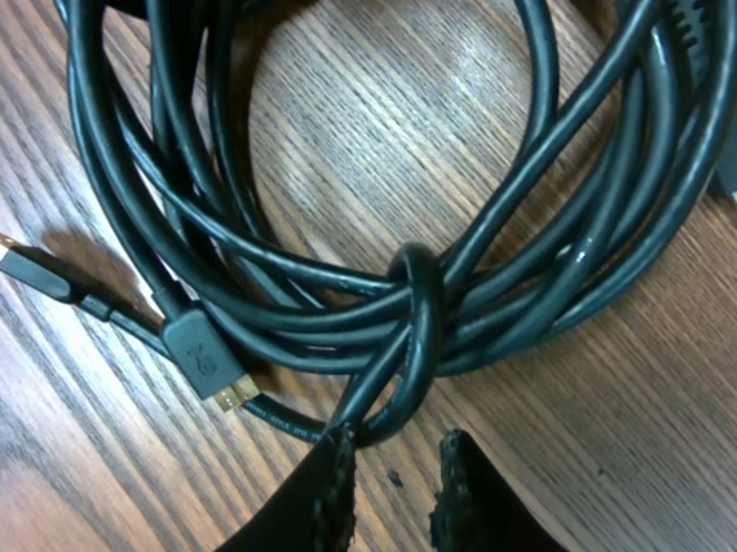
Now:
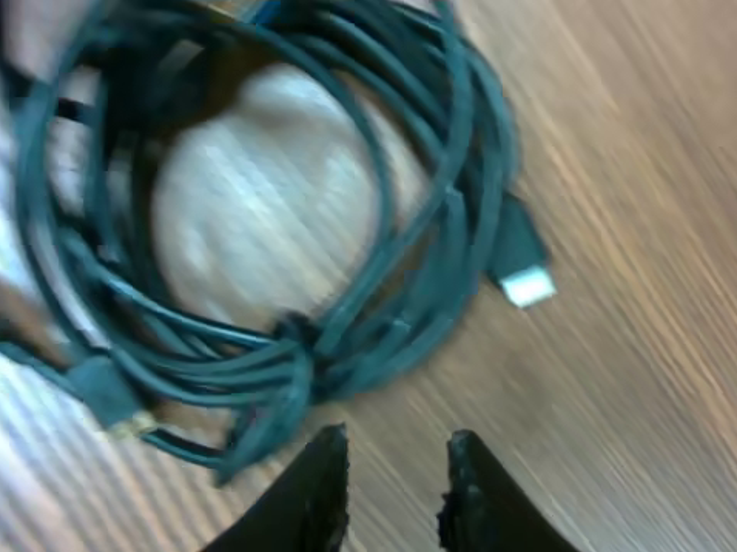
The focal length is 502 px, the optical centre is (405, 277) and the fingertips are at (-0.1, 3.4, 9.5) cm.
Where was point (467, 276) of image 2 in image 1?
[684, 169]
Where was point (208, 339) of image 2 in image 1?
[310, 286]
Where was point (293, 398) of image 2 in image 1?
[410, 360]
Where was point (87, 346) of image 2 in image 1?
[183, 300]
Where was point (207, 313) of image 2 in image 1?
[316, 255]
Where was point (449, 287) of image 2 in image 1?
[655, 193]
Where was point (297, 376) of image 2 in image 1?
[415, 330]
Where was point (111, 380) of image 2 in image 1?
[206, 338]
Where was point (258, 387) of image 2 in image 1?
[374, 347]
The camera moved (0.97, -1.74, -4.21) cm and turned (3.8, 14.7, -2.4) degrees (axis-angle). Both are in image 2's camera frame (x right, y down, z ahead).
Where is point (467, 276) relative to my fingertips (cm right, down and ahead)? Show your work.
In image 1: (684, 169)
Lens distortion: small
Corrected for the turn = (684, 169) rotated by (-3.8, -14.7, 2.4) degrees = (535, 220)
Parallax in x = 535 - 467 = 68 px
Pixels from centre = 535 - 405 = 130 px
Depth = (focal length · move right - pixels from centre · move ahead) / parallax = (502 · 0.97 - 130 · (-4.21)) / 68 = (486.94 - (-547.3)) / 68 = 1034.24 / 68 = 15.2 cm
Right of the camera = (x - centre x) · depth / focal length = (467 - 405) · 15.2 / 502 = 1.9 cm
Down from the camera = (y - centre y) · depth / focal length = (276 - 277) · 15.2 / 502 = 0.0 cm
From the fingertips = (right, down, depth) - fingertips = (1.9, 0.0, 15.2) - (-0.1, 3.4, 9.5) = (2.0, -3.4, 5.7) cm
Is that point where the fingertips would close? no
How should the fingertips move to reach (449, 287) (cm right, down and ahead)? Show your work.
In image 1: (655, 193)
Lens distortion: small
Corrected for the turn = (655, 193) rotated by (-3.8, -14.7, 2.4) degrees = (511, 240)
Parallax in x = 511 - 449 = 62 px
Pixels from centre = 511 - 405 = 106 px
Depth = (focal length · move right - pixels from centre · move ahead) / parallax = (502 · 0.97 - 106 · (-4.21)) / 62 = (486.94 - (-446.26)) / 62 = 933.2 / 62 = 15.1 cm
Right of the camera = (x - centre x) · depth / focal length = (449 - 405) · 15.1 / 502 = 1.3 cm
Down from the camera = (y - centre y) · depth / focal length = (287 - 277) · 15.1 / 502 = 0.3 cm
From the fingertips = (right, down, depth) - fingertips = (1.3, 0.3, 15.1) - (-0.1, 3.4, 9.5) = (1.4, -3.1, 5.6) cm
Is that point where the fingertips would close? no
